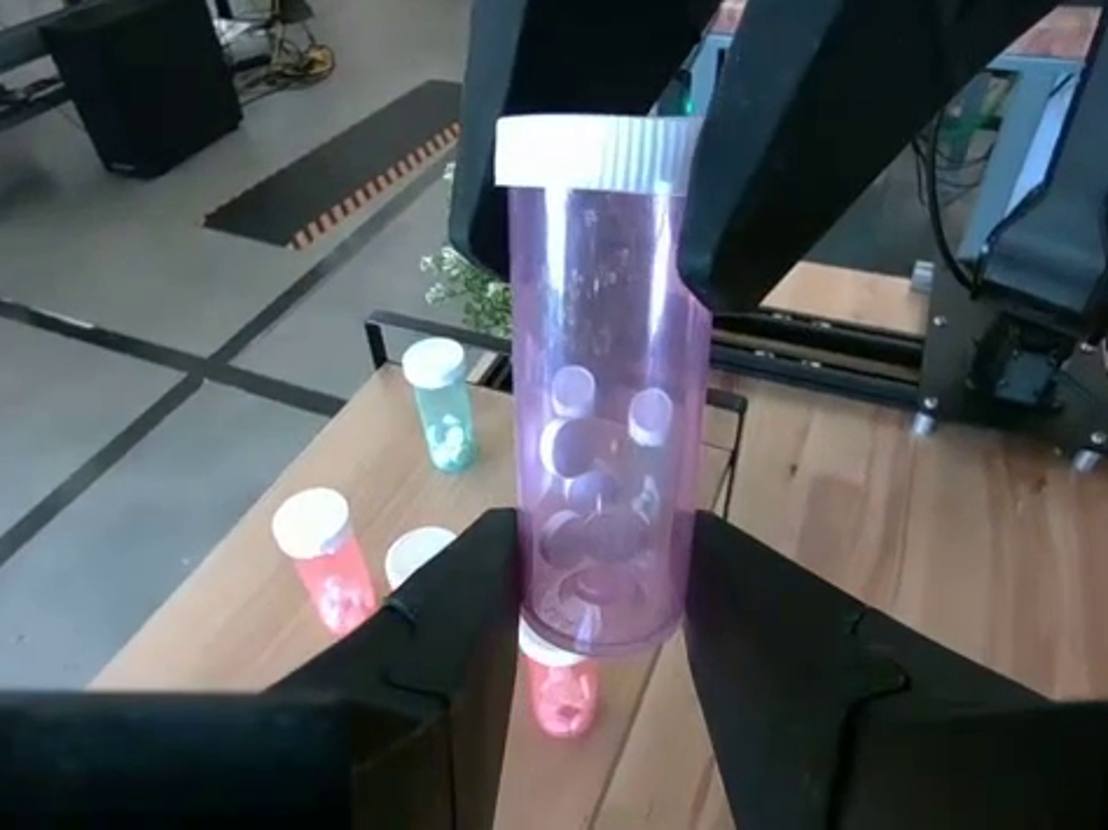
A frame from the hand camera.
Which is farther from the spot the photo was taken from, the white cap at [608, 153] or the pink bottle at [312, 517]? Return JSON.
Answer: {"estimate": "pink bottle"}
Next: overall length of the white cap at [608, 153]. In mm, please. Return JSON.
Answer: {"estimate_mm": 22}
